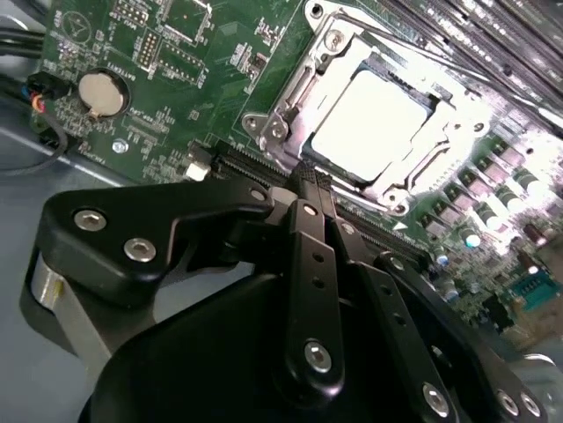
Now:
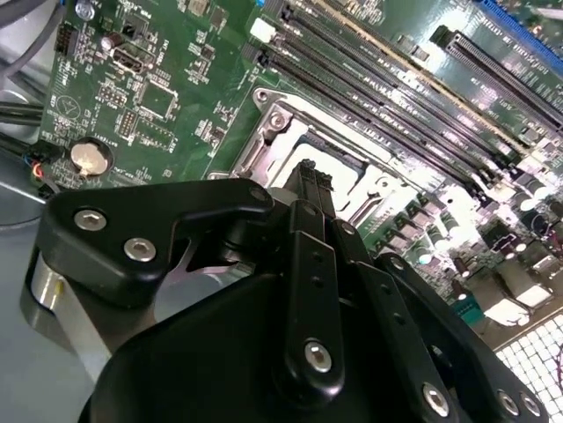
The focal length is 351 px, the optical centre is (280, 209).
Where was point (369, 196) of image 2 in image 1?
[437, 143]
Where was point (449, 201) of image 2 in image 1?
[529, 151]
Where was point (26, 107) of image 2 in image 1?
[25, 34]
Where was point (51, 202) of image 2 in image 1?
on the gripper
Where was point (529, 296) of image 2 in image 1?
out of view
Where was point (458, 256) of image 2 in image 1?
[530, 221]
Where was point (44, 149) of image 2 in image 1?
[46, 80]
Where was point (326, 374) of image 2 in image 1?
on the gripper
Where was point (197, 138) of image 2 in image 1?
[232, 69]
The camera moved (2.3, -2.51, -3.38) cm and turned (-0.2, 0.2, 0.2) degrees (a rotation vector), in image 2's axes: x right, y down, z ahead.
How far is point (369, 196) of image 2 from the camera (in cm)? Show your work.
Same point in image 1: (437, 143)
Lens distortion: small
With the camera's turn undone = (437, 143) rotated by (0.2, -0.2, -0.2) degrees = (435, 141)
Parallax in x = 435 − 369 = 66 px
Pixels from centre = 435 − 280 = 155 px
Depth = (focal length × move right − pixels from centre × move ahead) ÷ parallax = (351 × 2.3 − 155 × (-3.38)) ÷ 66 = (807.3 − (-523.9)) ÷ 66 = 1331.2 ÷ 66 = 20.2 cm
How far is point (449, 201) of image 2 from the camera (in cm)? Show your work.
Same point in image 1: (529, 151)
Lens distortion: small
With the camera's turn undone = (529, 151) rotated by (0.2, -0.2, -0.2) degrees = (527, 149)
Parallax in x = 527 − 449 = 78 px
Pixels from centre = 527 − 280 = 247 px
Depth = (focal length × move right − pixels from centre × move ahead) ÷ parallax = (351 × 2.3 − 247 × (-3.38)) ÷ 78 = (807.3 − (-834.86)) ÷ 78 = 1642.16 ÷ 78 = 21.1 cm
